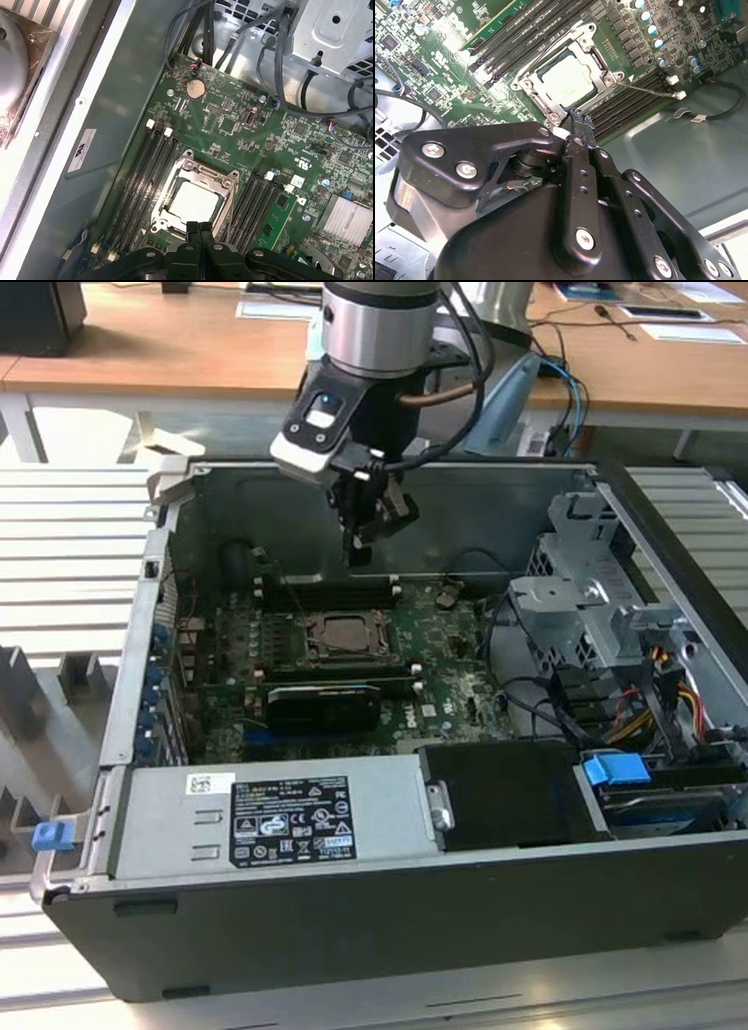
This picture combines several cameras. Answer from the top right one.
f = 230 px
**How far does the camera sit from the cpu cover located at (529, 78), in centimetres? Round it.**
23 centimetres.

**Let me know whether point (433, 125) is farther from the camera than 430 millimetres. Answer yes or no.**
No.

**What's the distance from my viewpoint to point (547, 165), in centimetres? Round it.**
11 centimetres.

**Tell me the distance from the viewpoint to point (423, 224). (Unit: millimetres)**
The depth is 67 millimetres.

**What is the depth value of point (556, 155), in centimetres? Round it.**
Approximately 11 centimetres.

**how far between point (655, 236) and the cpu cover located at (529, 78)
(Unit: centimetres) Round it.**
Around 19 centimetres.

